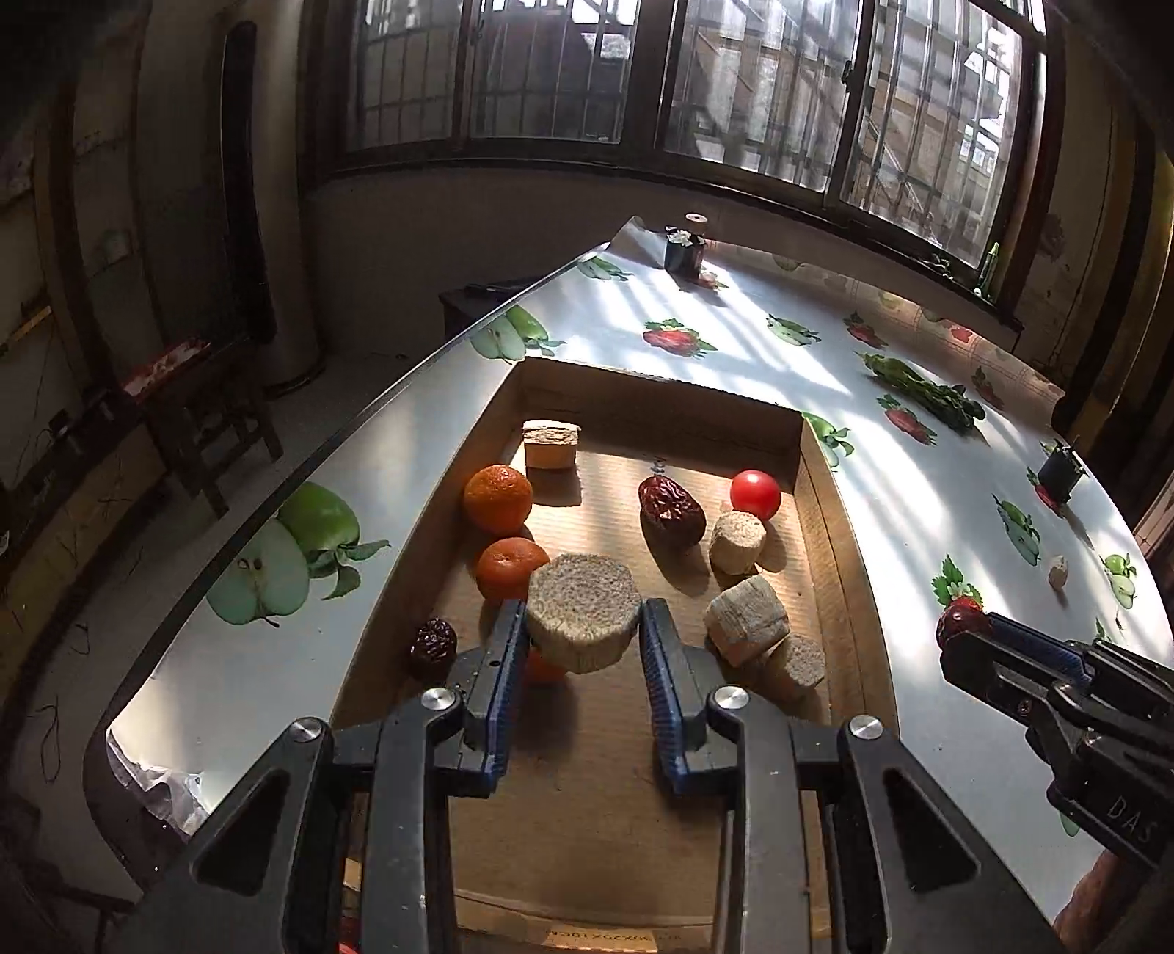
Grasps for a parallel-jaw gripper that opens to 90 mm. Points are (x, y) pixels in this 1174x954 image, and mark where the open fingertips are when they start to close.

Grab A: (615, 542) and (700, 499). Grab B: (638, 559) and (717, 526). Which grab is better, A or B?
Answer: A

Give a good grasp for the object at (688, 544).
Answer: [[616, 543], [712, 509]]

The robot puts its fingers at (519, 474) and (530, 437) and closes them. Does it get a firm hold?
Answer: Yes

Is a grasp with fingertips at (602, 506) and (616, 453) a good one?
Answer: No

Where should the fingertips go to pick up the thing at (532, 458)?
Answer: [[502, 461], [597, 455]]

